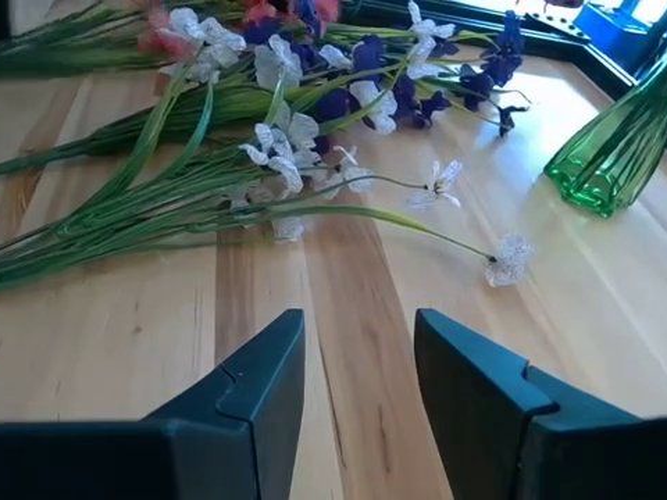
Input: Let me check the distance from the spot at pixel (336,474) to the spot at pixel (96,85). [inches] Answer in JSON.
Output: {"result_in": 11.0}
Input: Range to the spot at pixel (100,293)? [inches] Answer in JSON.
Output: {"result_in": 7.4}
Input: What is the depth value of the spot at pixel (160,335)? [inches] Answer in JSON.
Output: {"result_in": 7.1}
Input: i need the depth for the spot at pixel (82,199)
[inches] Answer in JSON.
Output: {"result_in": 8.7}
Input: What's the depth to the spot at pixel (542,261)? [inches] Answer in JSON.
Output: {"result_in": 10.7}
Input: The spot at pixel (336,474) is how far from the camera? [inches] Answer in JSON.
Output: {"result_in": 6.3}
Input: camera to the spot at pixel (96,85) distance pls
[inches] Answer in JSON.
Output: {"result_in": 11.5}
